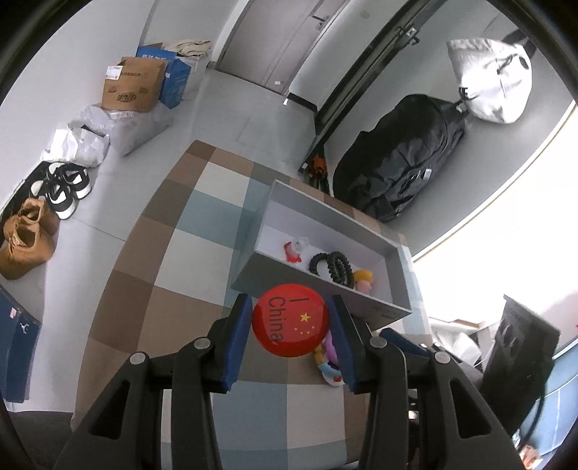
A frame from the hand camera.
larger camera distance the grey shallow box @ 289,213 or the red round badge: the grey shallow box
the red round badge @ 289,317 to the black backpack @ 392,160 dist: 52.2 centimetres
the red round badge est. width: 3.7 centimetres
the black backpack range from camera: 48.3 centimetres
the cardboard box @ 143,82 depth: 58.0 centimetres
